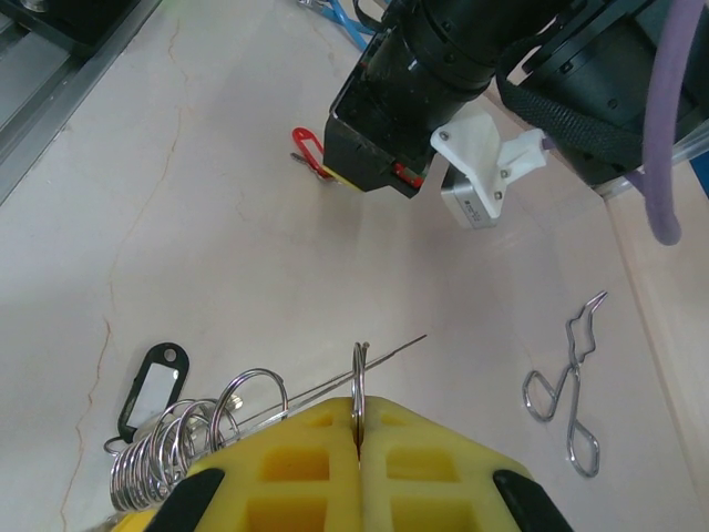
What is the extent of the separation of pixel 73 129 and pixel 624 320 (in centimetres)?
65.1

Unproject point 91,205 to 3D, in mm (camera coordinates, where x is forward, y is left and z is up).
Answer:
(228, 138, 32)

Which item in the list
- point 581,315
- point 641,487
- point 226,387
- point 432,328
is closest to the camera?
point 226,387

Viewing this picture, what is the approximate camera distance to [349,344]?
0.955 ft

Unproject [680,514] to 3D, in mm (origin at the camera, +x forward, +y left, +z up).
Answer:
(457, -347, -263)

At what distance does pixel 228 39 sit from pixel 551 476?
1.461 ft

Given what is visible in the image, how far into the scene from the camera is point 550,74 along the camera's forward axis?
175mm

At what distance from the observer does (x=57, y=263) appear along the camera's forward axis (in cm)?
20.6

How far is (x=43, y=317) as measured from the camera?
194 millimetres

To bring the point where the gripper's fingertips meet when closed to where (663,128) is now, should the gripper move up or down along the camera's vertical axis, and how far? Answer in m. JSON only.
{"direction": "up", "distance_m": 0.078}

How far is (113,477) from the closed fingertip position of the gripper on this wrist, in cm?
14.3

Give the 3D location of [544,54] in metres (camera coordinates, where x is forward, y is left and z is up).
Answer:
(0.175, -0.078, 0.086)

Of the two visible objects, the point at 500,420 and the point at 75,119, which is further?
the point at 500,420

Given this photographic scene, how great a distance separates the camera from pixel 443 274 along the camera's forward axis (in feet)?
1.270

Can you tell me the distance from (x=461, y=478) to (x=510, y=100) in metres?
0.174

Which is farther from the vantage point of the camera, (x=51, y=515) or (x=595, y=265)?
(x=595, y=265)

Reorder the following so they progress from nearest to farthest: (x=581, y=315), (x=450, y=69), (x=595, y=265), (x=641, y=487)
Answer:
1. (x=450, y=69)
2. (x=641, y=487)
3. (x=581, y=315)
4. (x=595, y=265)

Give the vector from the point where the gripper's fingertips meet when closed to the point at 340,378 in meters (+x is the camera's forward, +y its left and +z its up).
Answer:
(0.181, 0.009, -0.037)

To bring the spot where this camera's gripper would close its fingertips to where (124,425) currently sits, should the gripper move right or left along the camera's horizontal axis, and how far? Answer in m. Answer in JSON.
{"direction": "left", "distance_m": 0.103}

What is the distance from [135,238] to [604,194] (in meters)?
0.832

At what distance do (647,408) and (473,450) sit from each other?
22.79 inches

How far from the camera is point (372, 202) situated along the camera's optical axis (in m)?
0.371

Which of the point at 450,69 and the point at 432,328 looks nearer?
the point at 450,69

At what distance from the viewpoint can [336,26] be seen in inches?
18.15

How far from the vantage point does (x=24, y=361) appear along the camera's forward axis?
18.3 centimetres

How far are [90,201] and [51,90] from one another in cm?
7.3

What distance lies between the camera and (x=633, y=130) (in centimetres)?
17.1
